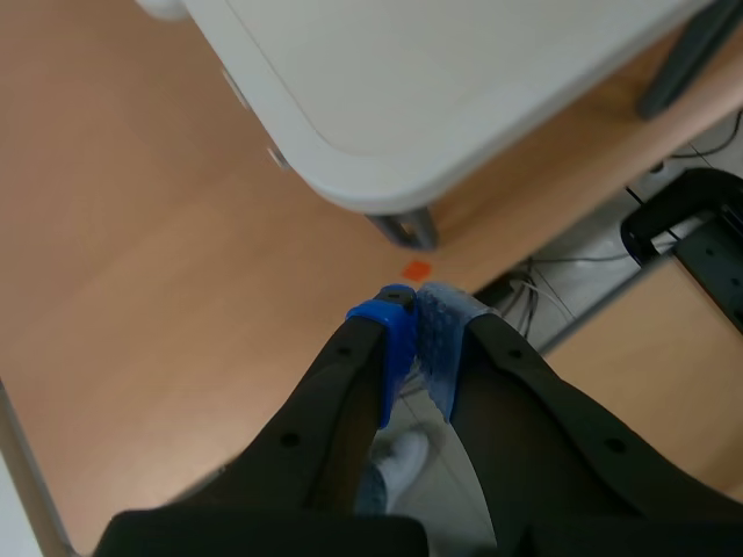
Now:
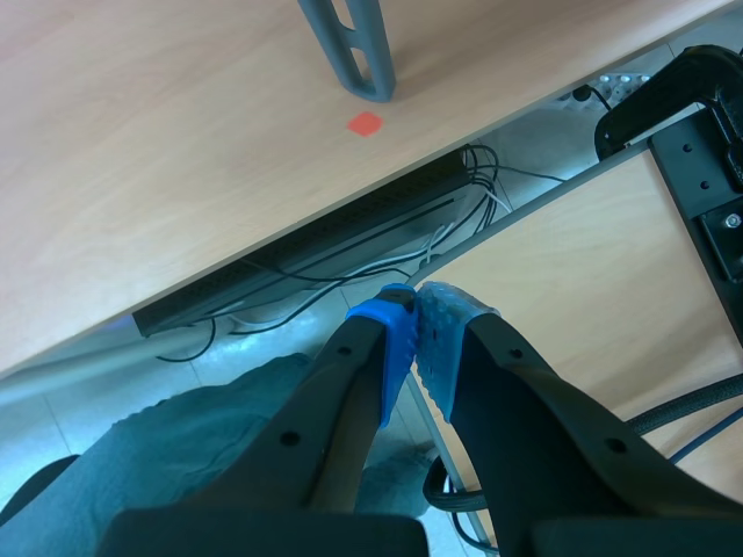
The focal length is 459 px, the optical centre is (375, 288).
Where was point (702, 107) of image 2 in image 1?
[712, 216]
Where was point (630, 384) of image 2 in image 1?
[718, 479]
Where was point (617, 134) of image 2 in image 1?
[641, 232]
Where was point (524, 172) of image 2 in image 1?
[556, 258]
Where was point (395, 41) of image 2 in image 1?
[431, 200]
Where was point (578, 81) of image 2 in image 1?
[596, 207]
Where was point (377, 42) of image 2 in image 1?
[426, 222]
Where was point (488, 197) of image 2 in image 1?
[527, 288]
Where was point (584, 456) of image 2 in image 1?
on the gripper
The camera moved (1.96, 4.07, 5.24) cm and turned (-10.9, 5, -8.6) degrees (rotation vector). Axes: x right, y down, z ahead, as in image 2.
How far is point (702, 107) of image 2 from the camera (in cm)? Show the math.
In image 1: (712, 216)
Lens distortion: small
With the camera's turn undone = (712, 216) rotated by (10.9, -5, 8.6) degrees = (678, 179)
Parallax in y = 179 - 107 = 72 px
Pixels from centre = 179 - 288 = -109 px
Depth = (focal length * move down - pixels from centre * move ahead) / parallax = (459 * 4.07 - (-109) * 5.24) / 72 = (1868.13 - (-571.16)) / 72 = 2439.29 / 72 = 33.9 cm
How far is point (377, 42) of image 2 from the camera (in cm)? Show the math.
In image 1: (426, 222)
Lens distortion: small
With the camera's turn undone = (426, 222) rotated by (10.9, -5, 8.6) degrees = (404, 136)
Parallax in y = 136 - 42 = 94 px
Pixels from centre = 136 - 288 = -152 px
Depth = (focal length * move down - pixels from centre * move ahead) / parallax = (459 * 4.07 - (-152) * 5.24) / 94 = (1868.13 - (-796.48)) / 94 = 2664.61 / 94 = 28.3 cm
